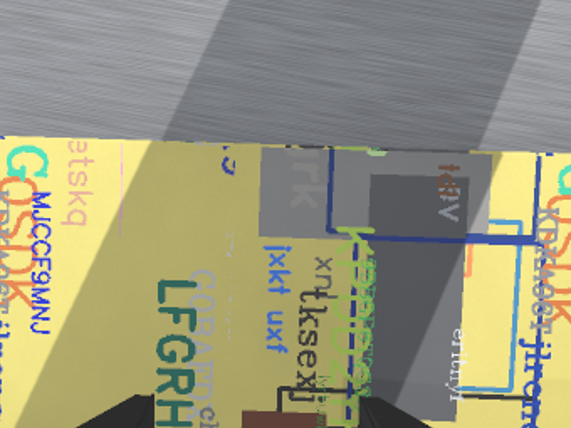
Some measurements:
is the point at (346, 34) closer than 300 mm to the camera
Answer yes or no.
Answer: Yes.
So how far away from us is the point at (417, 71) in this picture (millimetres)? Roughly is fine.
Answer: 175 mm.
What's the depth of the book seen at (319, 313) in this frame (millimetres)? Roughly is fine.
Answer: 160 mm.
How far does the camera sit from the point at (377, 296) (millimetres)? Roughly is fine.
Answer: 161 mm.
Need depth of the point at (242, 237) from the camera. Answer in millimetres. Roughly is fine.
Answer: 156 mm.
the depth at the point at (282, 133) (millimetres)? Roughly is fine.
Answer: 174 mm.
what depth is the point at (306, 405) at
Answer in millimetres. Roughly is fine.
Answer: 163 mm.
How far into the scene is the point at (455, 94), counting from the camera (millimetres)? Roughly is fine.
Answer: 177 mm.
